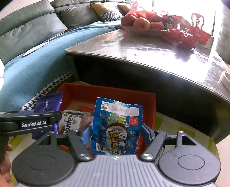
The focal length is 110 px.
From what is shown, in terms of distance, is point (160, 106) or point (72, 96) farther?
point (72, 96)

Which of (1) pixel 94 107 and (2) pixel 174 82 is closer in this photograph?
(2) pixel 174 82

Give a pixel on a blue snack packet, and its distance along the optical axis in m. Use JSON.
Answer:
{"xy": [116, 123], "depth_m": 0.124}

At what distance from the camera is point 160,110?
0.291 meters

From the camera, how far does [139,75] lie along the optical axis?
0.820 feet

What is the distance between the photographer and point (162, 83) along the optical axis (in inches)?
8.95

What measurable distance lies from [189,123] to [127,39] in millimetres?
374

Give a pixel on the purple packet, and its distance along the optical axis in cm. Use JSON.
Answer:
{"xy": [47, 103], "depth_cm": 18.7}

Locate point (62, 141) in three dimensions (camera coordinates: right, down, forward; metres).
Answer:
(-0.048, 0.037, 0.081)

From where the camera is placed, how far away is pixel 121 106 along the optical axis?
127 mm

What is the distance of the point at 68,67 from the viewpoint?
14.89 inches

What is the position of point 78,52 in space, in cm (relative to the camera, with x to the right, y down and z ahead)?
(-11.7, -14.8, 30.2)

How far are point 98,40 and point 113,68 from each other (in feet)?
0.622

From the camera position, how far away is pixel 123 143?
125 millimetres

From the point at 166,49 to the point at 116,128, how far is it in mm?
321

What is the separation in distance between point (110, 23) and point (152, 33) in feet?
1.845

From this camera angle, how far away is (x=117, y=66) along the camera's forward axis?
268mm

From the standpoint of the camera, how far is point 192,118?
0.235m

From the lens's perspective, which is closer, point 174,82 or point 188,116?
point 174,82
